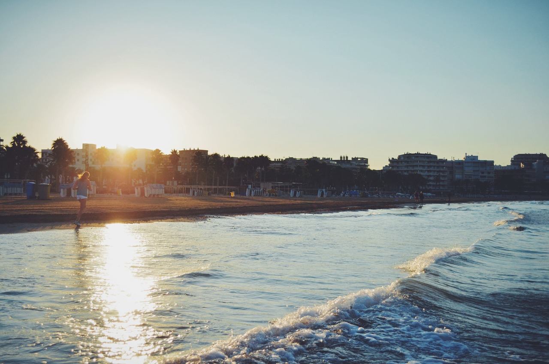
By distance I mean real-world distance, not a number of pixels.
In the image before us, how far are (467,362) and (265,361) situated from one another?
6.72 ft

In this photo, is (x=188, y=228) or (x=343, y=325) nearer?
(x=343, y=325)

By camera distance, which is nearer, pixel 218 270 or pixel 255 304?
pixel 255 304

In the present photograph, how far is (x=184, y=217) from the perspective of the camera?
2381 cm

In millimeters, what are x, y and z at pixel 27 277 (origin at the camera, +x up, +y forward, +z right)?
(-1571, 7094, -4062)

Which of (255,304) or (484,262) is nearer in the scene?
(255,304)

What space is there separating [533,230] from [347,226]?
37.3 ft

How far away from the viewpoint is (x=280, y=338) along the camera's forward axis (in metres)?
4.80

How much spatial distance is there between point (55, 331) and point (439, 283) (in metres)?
7.01

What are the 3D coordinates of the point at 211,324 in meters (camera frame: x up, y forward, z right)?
(-1.67, 5.07, -0.74)

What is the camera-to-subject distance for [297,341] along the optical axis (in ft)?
15.5

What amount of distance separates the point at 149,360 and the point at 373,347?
235 centimetres

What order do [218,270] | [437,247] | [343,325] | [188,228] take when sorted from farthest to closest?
[188,228], [437,247], [218,270], [343,325]

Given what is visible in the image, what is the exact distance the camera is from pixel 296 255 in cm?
1140

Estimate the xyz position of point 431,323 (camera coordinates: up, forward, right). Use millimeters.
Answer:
(-1876, 5723, 2087)

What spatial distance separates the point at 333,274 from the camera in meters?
8.69

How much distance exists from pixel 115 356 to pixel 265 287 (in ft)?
11.7

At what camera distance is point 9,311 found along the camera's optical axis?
5203 millimetres

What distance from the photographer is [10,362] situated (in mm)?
3729

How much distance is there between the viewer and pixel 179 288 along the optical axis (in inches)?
271

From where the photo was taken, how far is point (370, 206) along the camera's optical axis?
54125mm

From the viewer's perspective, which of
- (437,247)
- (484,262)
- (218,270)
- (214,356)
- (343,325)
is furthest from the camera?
(437,247)

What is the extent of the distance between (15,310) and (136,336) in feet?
6.03
